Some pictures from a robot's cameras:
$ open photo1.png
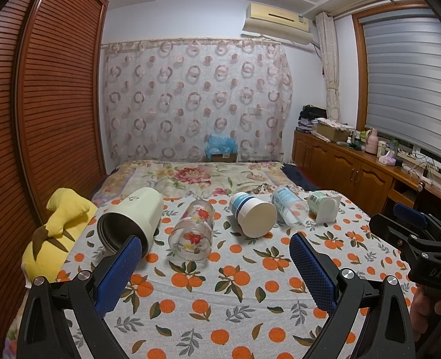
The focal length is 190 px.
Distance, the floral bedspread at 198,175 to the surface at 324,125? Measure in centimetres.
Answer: 142.8 centimetres
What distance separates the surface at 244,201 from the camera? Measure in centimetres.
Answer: 33.9 centimetres
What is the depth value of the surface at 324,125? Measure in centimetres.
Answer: 169.2 centimetres
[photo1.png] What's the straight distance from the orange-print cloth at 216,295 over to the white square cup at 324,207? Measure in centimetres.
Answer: 28.5 centimetres
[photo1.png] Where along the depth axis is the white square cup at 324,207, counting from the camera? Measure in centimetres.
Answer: 35.1 centimetres
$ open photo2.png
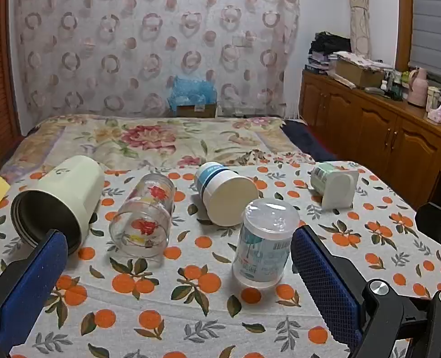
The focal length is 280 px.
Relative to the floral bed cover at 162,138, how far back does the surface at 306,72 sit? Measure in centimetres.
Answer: 92.8 centimetres
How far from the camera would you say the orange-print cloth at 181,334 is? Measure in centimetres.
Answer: 22.5 centimetres
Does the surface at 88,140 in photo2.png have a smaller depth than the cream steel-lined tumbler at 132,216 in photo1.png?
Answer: no
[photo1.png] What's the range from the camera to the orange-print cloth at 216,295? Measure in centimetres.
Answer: 21.1 centimetres
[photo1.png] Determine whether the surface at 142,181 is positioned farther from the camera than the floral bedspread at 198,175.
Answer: no
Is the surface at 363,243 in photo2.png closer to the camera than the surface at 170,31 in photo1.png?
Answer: yes
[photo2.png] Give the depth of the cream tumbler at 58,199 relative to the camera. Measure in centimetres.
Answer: 24.3 centimetres
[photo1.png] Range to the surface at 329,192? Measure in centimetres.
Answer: 49.5 centimetres
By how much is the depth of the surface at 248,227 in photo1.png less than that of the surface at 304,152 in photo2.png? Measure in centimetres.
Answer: 97.2 centimetres
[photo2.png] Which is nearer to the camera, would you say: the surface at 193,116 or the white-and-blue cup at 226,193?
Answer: the white-and-blue cup at 226,193
